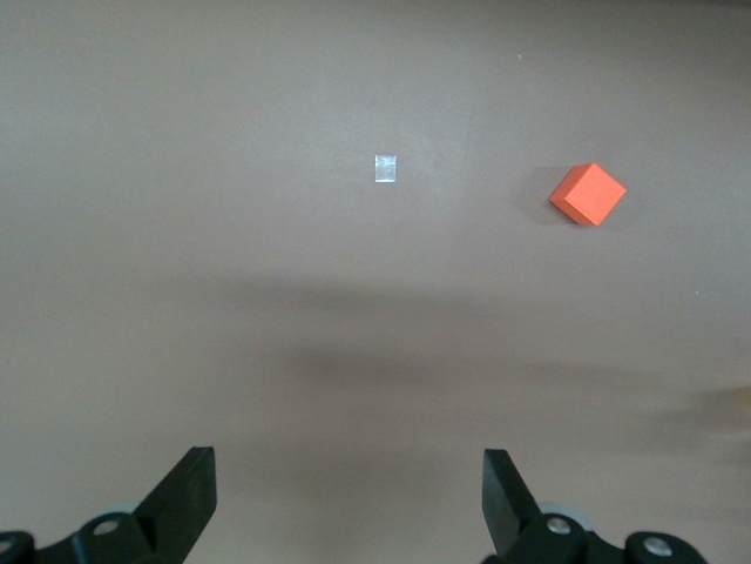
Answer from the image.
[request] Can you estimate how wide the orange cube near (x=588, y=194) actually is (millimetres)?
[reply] 63 mm
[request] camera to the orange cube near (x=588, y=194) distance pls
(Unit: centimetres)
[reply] 49.1 cm
